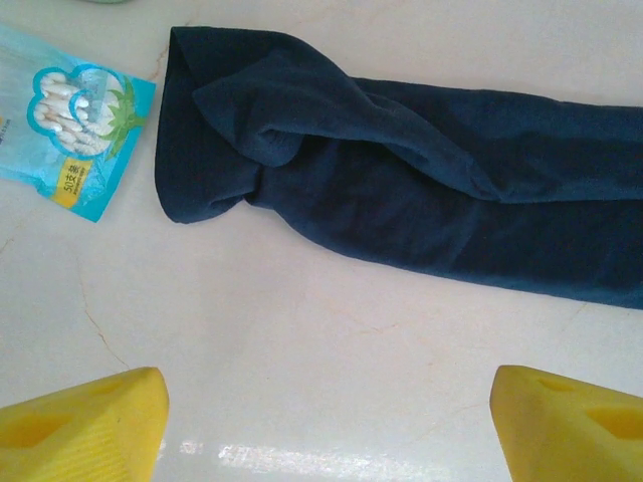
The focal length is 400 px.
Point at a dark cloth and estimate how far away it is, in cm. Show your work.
Pixel: (507, 190)
Endpoints: (387, 263), (424, 85)
Apparent span = sqrt((424 - 387)^2 + (263 - 85)^2) = 182 px
Actual span ≈ 13.1 cm
Depth = focal length * actual span / apparent span = 400 * 13.1 / 182 = 28.8 cm
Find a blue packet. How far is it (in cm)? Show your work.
Pixel: (72, 114)
Endpoints: (28, 183), (78, 58)
Apparent span = sqrt((78 - 28)^2 + (183 - 58)^2) = 135 px
Actual span ≈ 8.1 cm
Depth = focal length * actual span / apparent span = 400 * 8.1 / 135 = 24.0 cm
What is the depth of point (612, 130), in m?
0.310
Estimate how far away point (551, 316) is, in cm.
31.5
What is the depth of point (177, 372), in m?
0.261
